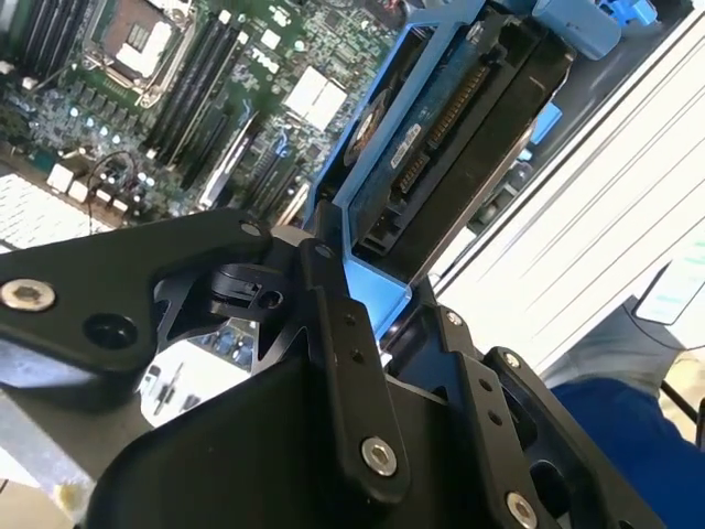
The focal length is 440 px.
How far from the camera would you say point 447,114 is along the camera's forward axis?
0.387 ft

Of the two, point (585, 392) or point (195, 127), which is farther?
point (585, 392)

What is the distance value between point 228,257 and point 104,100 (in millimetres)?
399

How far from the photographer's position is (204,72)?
1.305ft

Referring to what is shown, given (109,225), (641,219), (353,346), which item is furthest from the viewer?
(641,219)

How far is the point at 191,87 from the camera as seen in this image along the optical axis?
403 mm

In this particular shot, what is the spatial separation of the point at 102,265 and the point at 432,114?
0.09 meters

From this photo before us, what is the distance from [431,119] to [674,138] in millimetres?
477

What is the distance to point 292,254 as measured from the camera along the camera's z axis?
114 millimetres

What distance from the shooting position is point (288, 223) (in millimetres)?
468

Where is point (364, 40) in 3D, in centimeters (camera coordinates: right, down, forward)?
(1.1, -20.3, 39.4)

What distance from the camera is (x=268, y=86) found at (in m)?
0.41

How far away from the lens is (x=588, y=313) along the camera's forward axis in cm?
56.4

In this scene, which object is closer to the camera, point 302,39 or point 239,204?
point 302,39

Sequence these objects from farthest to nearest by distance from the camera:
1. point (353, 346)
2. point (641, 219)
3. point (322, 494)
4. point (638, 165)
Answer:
point (641, 219) → point (638, 165) → point (353, 346) → point (322, 494)

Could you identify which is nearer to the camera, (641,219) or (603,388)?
(641,219)

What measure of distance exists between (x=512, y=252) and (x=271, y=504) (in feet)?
1.66

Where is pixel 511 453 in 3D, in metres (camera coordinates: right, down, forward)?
(0.029, 0.034, 0.078)

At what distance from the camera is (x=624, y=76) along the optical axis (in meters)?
0.29

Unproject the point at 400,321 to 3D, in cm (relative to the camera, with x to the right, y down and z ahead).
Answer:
(1.5, 1.8, 13.5)

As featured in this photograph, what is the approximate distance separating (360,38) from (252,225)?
0.35 meters

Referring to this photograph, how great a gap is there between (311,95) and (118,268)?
367mm

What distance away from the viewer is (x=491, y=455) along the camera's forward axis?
74 mm
